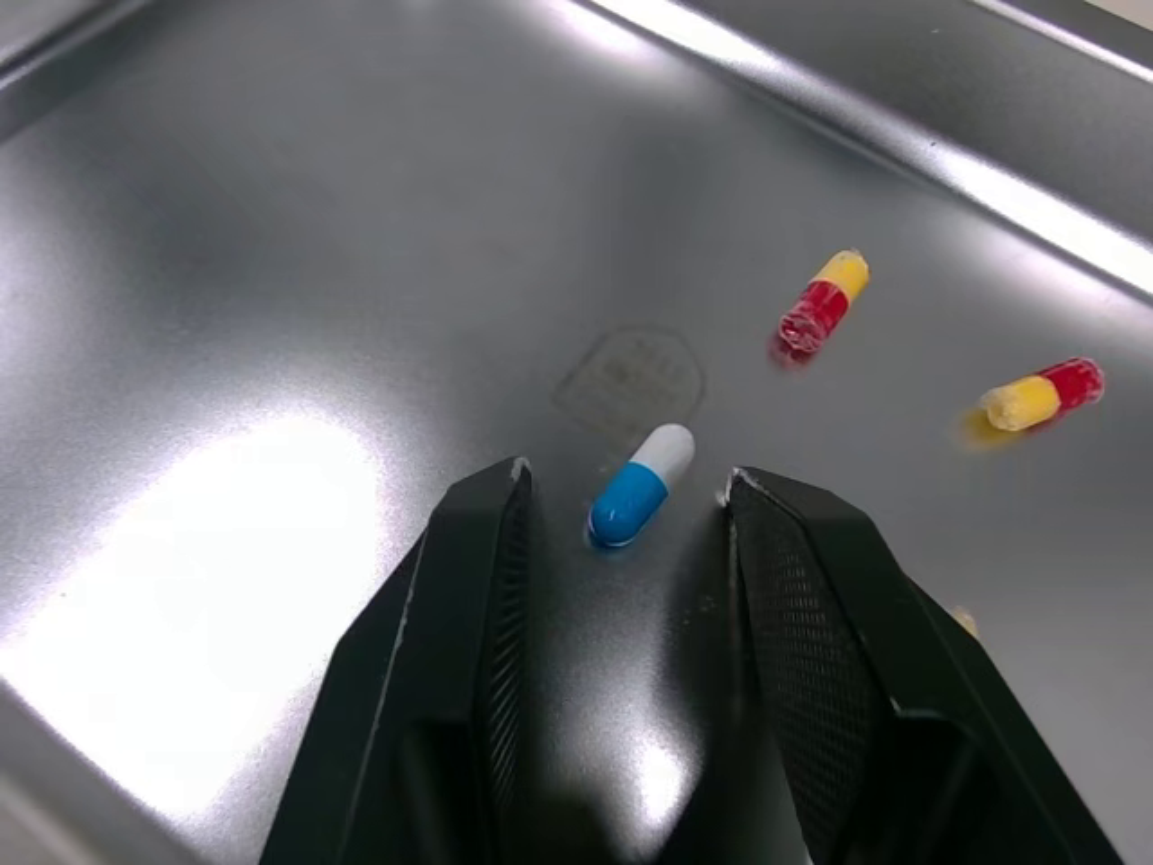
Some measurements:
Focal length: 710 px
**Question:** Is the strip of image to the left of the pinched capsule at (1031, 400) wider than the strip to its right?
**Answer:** Yes

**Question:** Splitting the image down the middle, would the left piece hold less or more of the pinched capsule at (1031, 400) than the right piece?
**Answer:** Less

